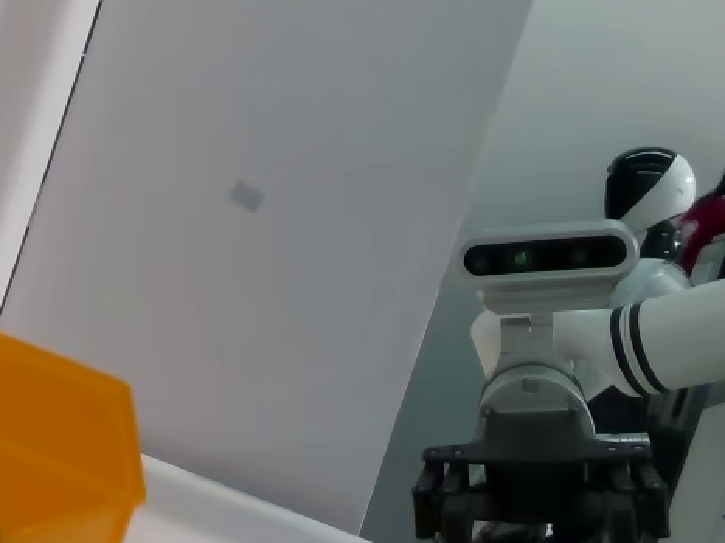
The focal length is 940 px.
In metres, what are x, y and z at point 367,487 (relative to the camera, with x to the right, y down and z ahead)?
(0.004, 0.201, 0.881)

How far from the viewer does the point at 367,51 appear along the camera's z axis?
0.883 meters

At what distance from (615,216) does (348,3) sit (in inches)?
49.83

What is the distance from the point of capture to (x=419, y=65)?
0.880 metres

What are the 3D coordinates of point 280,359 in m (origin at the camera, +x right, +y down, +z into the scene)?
(-0.077, 0.083, 0.886)

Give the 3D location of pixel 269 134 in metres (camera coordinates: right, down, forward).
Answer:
(-0.088, -0.130, 0.889)

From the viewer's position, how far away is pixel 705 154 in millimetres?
2297

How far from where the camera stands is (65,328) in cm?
90.0

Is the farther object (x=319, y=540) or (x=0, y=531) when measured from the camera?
(x=319, y=540)

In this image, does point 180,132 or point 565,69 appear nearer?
point 180,132

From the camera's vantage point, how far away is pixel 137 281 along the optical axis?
0.896 meters

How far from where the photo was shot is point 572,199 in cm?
230.5

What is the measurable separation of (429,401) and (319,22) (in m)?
1.491

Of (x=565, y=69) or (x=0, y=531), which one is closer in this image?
(x=0, y=531)

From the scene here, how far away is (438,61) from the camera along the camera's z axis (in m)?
0.879

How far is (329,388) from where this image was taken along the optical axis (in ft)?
2.897

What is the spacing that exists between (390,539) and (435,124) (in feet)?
5.157

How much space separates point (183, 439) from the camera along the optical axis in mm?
892

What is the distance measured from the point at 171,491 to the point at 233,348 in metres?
0.159

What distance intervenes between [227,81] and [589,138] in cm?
158.5

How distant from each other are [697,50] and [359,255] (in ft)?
5.617

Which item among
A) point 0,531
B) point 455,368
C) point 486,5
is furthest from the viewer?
point 455,368

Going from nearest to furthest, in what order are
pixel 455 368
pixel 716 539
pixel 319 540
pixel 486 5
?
pixel 319 540 < pixel 486 5 < pixel 716 539 < pixel 455 368
